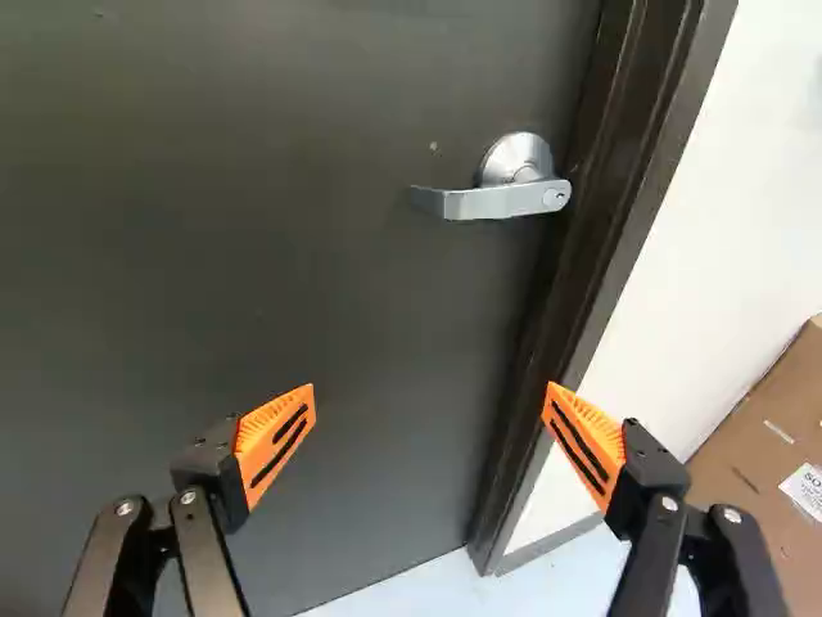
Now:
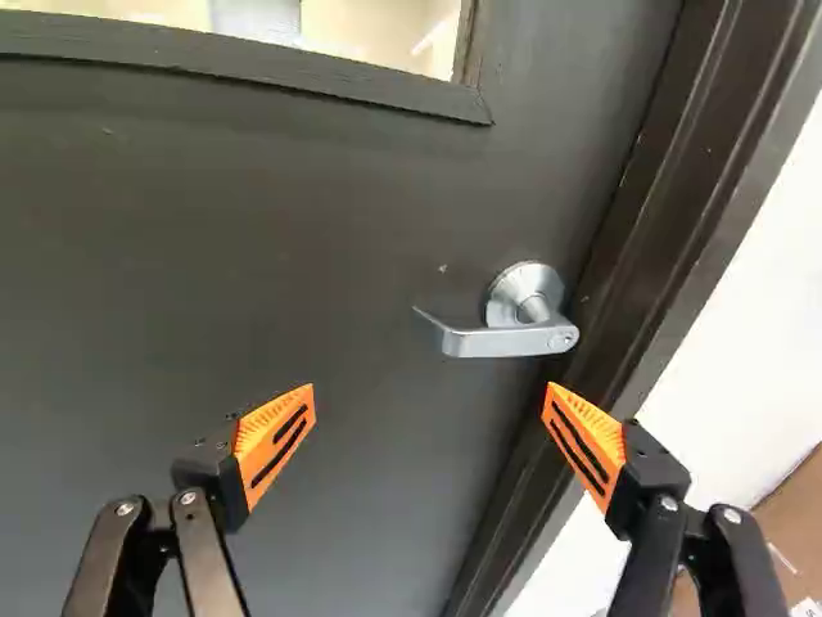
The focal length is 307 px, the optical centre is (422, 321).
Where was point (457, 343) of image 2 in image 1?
[456, 204]
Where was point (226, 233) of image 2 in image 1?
[219, 115]
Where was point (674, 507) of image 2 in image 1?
on the gripper
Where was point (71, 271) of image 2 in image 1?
[77, 172]
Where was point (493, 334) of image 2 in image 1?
[490, 191]
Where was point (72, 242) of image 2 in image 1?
[74, 139]
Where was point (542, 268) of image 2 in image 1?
[531, 137]
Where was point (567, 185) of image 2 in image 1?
[546, 41]
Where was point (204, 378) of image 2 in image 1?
[221, 281]
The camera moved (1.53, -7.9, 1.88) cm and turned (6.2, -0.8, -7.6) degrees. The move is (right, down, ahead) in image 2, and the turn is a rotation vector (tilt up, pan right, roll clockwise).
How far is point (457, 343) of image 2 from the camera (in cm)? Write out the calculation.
Same point in image 1: (456, 204)
Lens distortion: small
Corrected for the turn = (456, 204) rotated by (-6.2, 0.8, 7.6) degrees = (472, 246)
Disparity in y = 246 − 343 = -97 px
Pixels from centre = 246 − 321 = -75 px
Depth = (focal length × move down − pixels from centre × move ahead) / disparity = (307 × (-7.9) − (-75) × 1.88) / (-97) = (-2425.3 − (-141)) / (-97) = -2284.3 / (-97) = 23.5 cm
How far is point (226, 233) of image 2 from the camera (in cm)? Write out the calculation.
Same point in image 1: (219, 115)
Lens distortion: small
Corrected for the turn = (219, 115) rotated by (-6.2, 0.8, 7.6) degrees = (263, 139)
Disparity in y = 139 − 233 = -94 px
Pixels from centre = 139 − 321 = -182 px
Depth = (focal length × move down − pixels from centre × move ahead) / disparity = (307 × (-7.9) − (-182) × 1.88) / (-94) = (-2425.3 − (-342.16)) / (-94) = -2083.14 / (-94) = 22.2 cm
